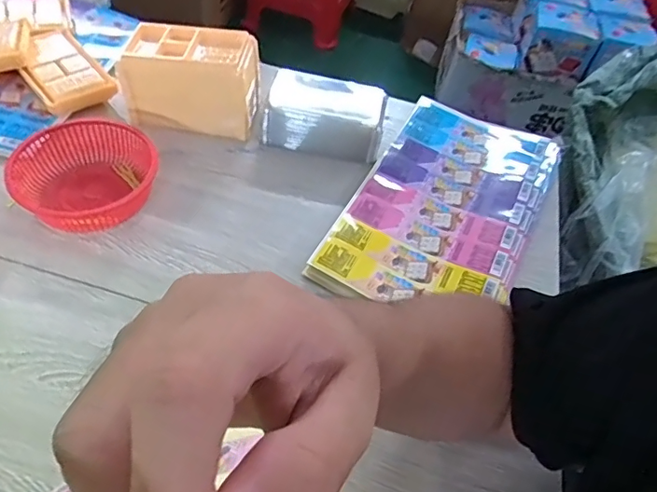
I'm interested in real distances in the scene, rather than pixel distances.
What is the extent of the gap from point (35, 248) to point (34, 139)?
0.124 m

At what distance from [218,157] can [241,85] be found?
0.089m

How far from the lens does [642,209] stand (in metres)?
0.687

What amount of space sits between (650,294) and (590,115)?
49.8 cm

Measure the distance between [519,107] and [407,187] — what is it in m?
1.109

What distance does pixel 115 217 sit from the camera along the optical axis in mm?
530

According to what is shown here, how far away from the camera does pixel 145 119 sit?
0.634m

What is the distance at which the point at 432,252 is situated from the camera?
0.543 meters

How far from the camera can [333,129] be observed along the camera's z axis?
1.959ft

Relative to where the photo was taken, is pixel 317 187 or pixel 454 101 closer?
pixel 317 187

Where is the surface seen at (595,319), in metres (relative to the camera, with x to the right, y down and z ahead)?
(0.166, 0.045, 0.328)

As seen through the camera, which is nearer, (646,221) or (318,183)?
(318,183)

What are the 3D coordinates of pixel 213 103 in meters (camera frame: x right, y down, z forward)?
(-0.132, -0.162, 0.604)

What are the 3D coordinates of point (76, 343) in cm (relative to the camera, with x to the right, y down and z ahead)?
(-21.3, 8.2, 44.7)

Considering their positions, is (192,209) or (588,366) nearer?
(588,366)

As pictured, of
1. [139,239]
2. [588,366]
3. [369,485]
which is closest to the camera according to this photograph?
[588,366]

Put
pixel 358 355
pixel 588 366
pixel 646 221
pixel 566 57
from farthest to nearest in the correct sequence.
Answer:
pixel 566 57, pixel 646 221, pixel 588 366, pixel 358 355

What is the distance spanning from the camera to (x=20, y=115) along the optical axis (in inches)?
24.14

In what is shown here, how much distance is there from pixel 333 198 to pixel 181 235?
0.169 metres

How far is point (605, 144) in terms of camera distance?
826mm

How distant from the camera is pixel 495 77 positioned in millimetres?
1469

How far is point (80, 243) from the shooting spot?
513 mm

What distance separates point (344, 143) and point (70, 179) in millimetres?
296
